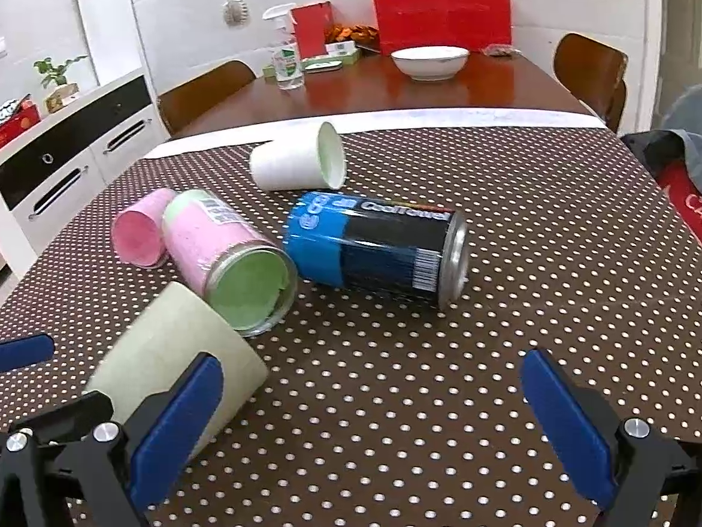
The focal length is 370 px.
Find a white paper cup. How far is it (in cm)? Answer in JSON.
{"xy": [315, 160], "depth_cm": 35.2}
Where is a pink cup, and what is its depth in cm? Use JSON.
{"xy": [135, 237], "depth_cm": 32.8}
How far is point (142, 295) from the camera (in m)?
0.30
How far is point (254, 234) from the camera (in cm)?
24.3
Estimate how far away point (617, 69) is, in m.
0.63
